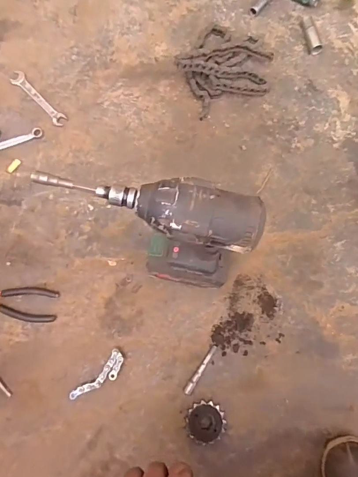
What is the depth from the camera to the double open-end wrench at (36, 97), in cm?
64.9
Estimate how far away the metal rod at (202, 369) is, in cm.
53.0
